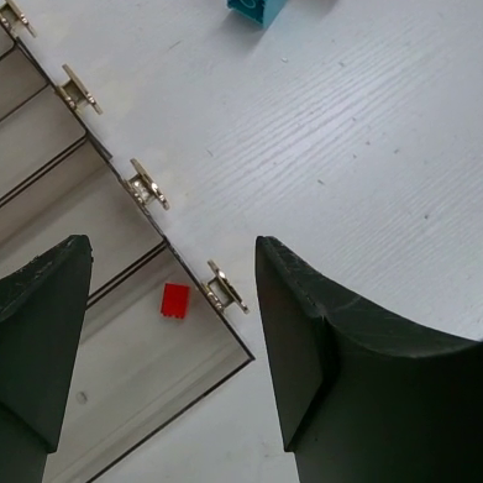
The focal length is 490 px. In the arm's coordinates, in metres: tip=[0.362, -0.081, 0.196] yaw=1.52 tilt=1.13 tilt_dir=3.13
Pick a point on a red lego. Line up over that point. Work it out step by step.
Red lego: pixel (177, 294)
Spot straight below the gripper: (205, 281)
Gap right in the image: about -0.018 m
Gap up in the image: about -0.009 m
Image right, in the arm's axes = (cos(yaw), sin(yaw)) = (cos(1.52), sin(1.52)) = (0.051, 0.999)
Image up, in the arm's axes = (-sin(yaw), cos(yaw)) = (-0.999, 0.051)
Move = gap right * image right + gap up * image up = -0.018 * (0.051, 0.999) + (-0.009) * (-0.999, 0.051) = (0.008, -0.018) m
New position = tip + move = (0.362, -0.081) + (0.008, -0.018) = (0.370, -0.099) m
Length of the move = sqrt(0.008^2 + (-0.018)^2) = 0.01970 m
Lined up before moving (within 0.02 m)? 0.01970 < 0.02, so yes
